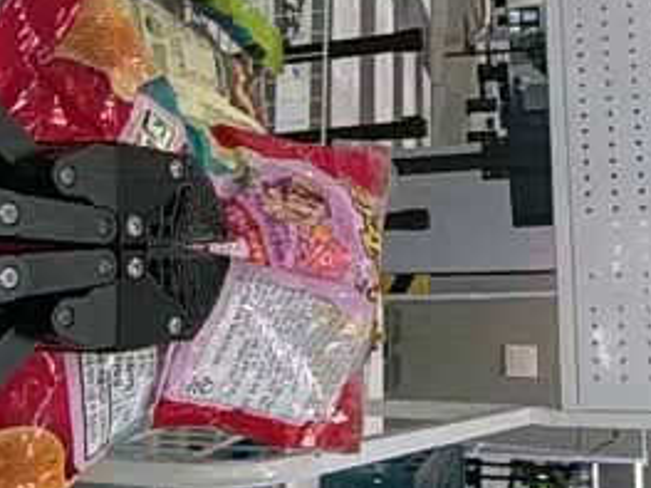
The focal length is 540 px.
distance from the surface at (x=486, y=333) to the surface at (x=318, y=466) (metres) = 1.82
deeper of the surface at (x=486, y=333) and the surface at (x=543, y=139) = surface at (x=486, y=333)
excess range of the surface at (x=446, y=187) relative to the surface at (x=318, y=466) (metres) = 1.82
